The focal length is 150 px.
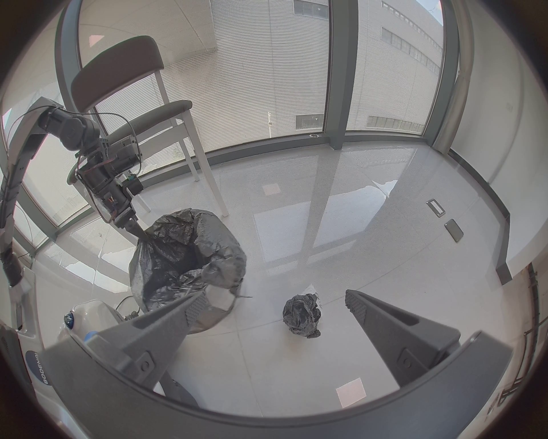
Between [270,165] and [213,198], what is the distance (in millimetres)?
374

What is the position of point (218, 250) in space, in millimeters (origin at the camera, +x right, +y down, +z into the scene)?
(-91, 52, 230)

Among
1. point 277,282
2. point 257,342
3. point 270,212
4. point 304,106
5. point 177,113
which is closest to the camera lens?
point 177,113

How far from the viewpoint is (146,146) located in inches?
10.63

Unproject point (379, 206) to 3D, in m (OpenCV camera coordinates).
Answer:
(0.494, -0.057, 0.598)

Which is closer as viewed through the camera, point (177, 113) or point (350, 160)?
point (177, 113)

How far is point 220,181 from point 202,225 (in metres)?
0.586

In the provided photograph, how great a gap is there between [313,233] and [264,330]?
1.190 feet

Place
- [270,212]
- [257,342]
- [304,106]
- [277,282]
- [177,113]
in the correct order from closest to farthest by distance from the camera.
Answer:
[177,113] < [257,342] < [277,282] < [270,212] < [304,106]

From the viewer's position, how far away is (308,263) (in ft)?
1.541

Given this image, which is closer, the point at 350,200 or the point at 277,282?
the point at 277,282

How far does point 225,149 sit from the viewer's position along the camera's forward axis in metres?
0.878

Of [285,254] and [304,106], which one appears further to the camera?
[304,106]

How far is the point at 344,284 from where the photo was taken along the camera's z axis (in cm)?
41.7

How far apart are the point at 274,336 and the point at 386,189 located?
0.839m

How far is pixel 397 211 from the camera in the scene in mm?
576

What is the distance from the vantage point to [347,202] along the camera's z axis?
62.6 cm

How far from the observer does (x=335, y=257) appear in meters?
0.474

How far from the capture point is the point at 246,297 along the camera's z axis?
41.5cm

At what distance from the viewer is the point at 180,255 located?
1.030 feet

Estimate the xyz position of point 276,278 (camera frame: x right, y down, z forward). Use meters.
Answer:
(0.006, 0.187, 0.447)

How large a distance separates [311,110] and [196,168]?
84.4 centimetres

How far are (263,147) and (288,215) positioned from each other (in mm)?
544
